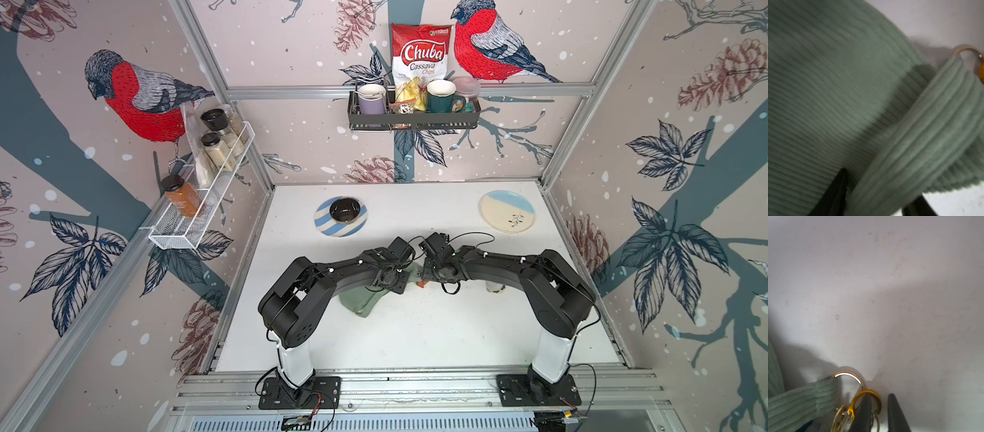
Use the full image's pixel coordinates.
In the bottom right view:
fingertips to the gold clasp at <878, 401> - 0.2in
